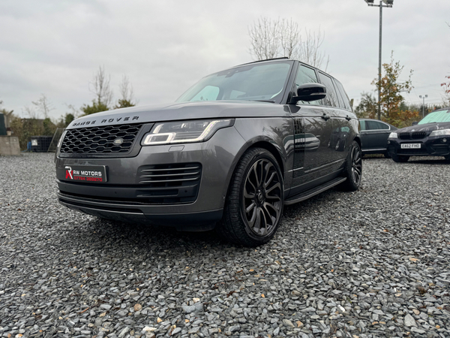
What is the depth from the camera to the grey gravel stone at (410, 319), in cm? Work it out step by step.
Opposite edges: (408, 313), (408, 327)
Actual span parallel to the image plane: about 7.2 cm
Span in pixels = 327 - 313 = 14 px
Focal length: about 320 px
Depth = focal length * actual span / span in pixels = 320 * 7.2 / 14 = 164.6 cm
